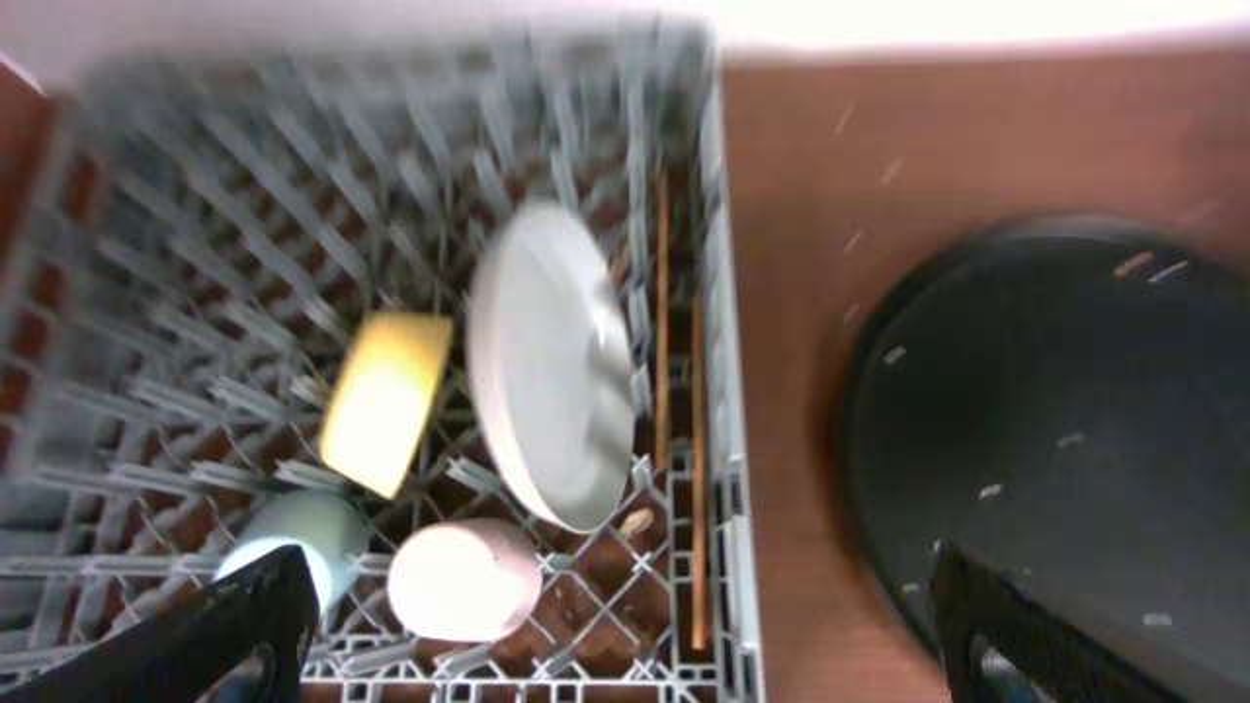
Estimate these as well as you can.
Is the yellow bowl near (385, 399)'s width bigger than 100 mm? No
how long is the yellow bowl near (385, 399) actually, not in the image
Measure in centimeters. Roughly 10.6 cm.
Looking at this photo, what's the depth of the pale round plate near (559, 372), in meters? Roughly 0.386 m.
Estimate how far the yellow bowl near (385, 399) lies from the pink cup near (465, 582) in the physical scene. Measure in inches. Straight line: 4.6 in.
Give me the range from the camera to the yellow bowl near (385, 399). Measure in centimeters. I'd say 37.0 cm.
